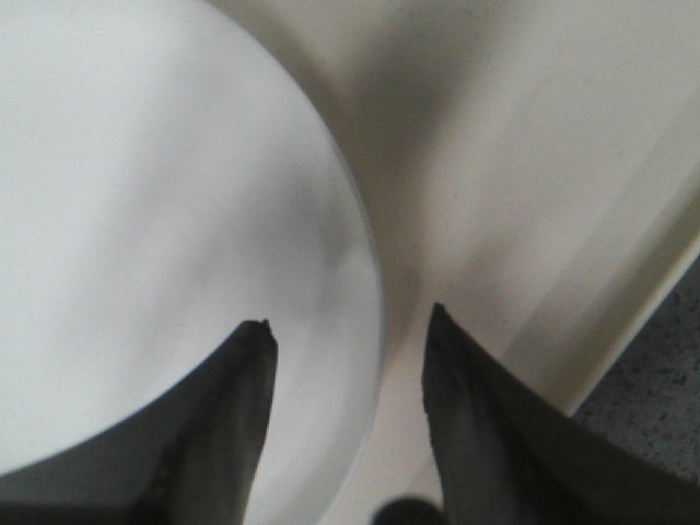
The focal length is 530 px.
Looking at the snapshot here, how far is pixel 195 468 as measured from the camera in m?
0.075

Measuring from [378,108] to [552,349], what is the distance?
0.268 feet

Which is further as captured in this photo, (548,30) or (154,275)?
(154,275)

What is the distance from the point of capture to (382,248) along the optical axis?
0.153m

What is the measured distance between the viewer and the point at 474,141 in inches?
5.74

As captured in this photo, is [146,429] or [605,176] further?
[605,176]

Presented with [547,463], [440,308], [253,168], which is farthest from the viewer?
[253,168]

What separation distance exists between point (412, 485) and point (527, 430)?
90 mm

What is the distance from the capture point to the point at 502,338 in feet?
0.491

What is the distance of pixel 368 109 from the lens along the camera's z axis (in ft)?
0.489

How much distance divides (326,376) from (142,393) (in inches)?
2.32

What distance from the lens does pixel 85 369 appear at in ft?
0.553

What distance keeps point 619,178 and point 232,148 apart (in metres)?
0.105

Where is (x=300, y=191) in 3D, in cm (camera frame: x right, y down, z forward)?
(-1.4, -1.3, 14.7)

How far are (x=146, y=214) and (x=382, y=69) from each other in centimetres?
8.1

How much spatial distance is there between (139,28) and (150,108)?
22 millimetres

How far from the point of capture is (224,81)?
0.474ft

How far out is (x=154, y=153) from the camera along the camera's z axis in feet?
0.517

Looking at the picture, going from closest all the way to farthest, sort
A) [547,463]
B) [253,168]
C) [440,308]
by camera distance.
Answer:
[547,463] < [440,308] < [253,168]

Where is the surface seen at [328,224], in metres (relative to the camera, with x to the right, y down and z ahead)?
(-0.006, -0.004, 0.144)

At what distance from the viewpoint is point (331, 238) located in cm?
14.5

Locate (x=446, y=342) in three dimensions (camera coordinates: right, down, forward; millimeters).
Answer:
(20, 22, 113)

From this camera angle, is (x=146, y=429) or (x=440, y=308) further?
(x=440, y=308)
